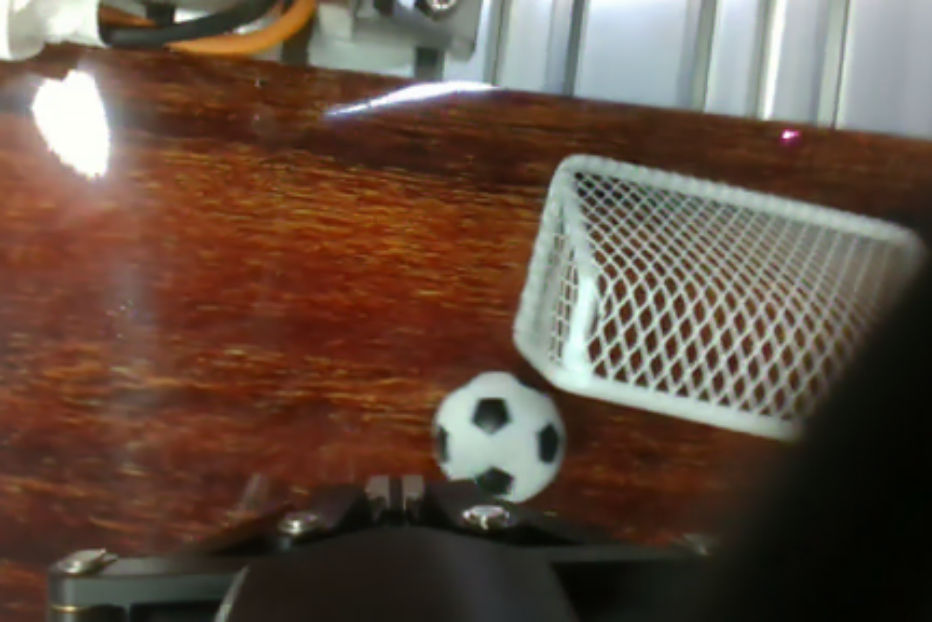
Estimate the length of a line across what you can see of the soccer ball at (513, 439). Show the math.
Actual span: about 3.6 cm
Edges: (437, 409), (562, 459)
Apparent span = sqrt((562 - 437)^2 + (459 - 409)^2) = 135 px
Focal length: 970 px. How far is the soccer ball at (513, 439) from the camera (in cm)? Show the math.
Distance = focal length * actual span / apparent span = 970 * 3.6 / 135 = 25.9 cm
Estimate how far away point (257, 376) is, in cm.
28.3
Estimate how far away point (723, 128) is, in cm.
29.3
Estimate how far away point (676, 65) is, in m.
0.293
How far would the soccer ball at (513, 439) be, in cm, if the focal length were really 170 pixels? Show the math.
Distance = focal length * actual span / apparent span = 170 * 3.6 / 135 = 4.5 cm
